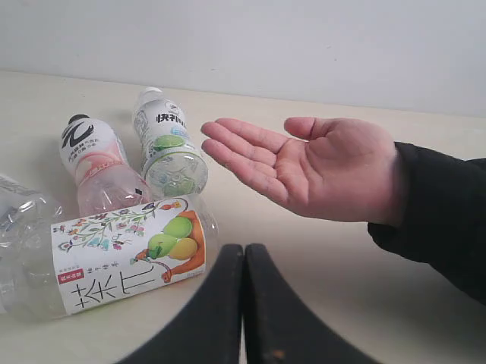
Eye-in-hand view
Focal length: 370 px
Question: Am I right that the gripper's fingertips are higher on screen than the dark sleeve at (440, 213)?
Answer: No.

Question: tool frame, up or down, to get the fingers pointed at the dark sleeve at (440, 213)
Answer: The gripper should go down.

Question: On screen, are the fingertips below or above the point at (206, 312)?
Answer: In the picture, the fingertips are above the point at (206, 312).

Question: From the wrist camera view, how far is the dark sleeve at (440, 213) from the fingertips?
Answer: Distance is 0.170 meters.

